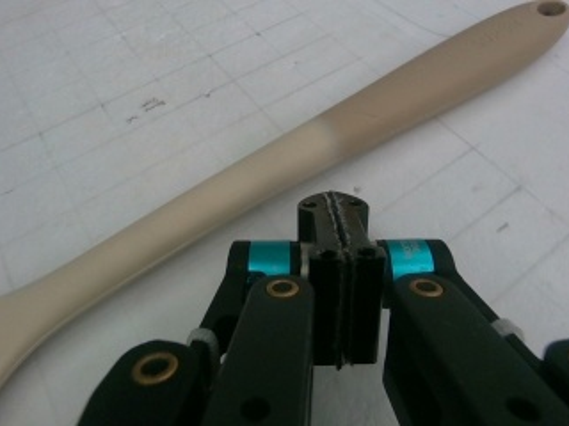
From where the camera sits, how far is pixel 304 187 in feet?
0.40

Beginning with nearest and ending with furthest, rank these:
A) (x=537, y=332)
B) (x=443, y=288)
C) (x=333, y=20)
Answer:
(x=443, y=288), (x=537, y=332), (x=333, y=20)

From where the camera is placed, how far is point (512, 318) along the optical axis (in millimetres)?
99

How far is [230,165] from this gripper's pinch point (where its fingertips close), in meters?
0.04

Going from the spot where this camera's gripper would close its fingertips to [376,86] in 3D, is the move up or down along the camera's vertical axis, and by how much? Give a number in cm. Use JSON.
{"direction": "up", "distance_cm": 5.2}

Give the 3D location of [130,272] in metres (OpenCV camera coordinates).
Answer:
(-0.043, 0.017, 0.109)

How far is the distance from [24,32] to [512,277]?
215 millimetres

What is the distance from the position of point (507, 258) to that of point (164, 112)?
12.3cm

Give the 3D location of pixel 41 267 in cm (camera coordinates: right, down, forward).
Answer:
(-7.1, 1.6, 11.3)

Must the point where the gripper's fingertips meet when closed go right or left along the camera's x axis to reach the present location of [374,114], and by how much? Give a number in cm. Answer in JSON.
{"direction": "right", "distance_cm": 2.0}

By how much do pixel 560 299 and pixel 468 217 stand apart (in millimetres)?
32

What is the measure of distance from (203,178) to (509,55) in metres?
0.11

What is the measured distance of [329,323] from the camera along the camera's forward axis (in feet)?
0.24

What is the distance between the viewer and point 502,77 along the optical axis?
0.14 meters

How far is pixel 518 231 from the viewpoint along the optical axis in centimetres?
11.2

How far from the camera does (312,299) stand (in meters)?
0.06

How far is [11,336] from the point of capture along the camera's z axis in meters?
0.10

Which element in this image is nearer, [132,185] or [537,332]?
[537,332]

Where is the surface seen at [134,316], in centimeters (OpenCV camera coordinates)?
(-4.0, 2.8, 10.4)

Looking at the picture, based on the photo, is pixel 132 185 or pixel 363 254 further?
pixel 132 185

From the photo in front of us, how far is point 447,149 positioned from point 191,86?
97 mm

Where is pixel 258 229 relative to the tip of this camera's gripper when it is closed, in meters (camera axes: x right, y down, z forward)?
(-0.018, -0.001, 0.001)

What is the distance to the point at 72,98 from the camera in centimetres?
14.9

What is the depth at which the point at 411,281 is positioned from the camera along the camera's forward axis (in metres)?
0.07

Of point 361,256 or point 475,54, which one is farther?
point 475,54

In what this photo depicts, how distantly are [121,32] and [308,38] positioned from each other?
0.268 ft

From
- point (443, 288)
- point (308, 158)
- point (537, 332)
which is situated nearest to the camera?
point (443, 288)
